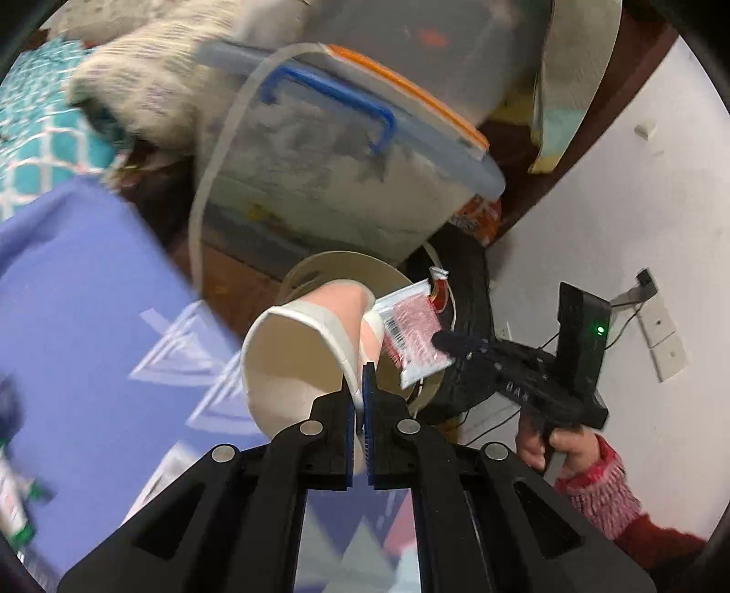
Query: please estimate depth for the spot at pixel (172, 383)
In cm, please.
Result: The depth is 17.5 cm.
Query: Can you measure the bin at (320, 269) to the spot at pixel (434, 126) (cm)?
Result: About 22.2 cm.
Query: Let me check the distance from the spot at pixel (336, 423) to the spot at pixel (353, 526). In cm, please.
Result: Around 15.8 cm.
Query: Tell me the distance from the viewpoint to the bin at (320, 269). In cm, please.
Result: Maybe 33.8 cm.
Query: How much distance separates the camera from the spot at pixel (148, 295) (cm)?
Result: 20.3 cm from the camera.
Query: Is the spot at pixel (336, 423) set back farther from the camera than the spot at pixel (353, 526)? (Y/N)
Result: N.
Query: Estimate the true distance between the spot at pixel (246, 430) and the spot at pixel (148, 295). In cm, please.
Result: 15.0 cm or so.
